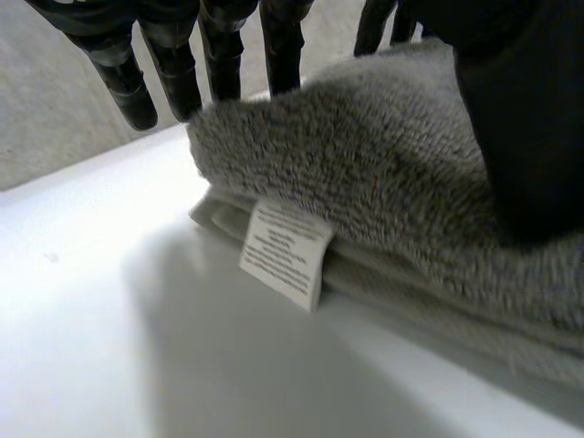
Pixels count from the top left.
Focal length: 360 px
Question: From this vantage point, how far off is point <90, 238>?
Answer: 0.321 metres

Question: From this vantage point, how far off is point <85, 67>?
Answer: 0.550 metres

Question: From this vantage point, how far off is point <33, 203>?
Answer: 0.441 metres

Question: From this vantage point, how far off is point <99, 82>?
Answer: 0.565 metres

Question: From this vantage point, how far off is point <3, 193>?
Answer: 0.512 metres

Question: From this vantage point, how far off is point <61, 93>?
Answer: 0.542 metres

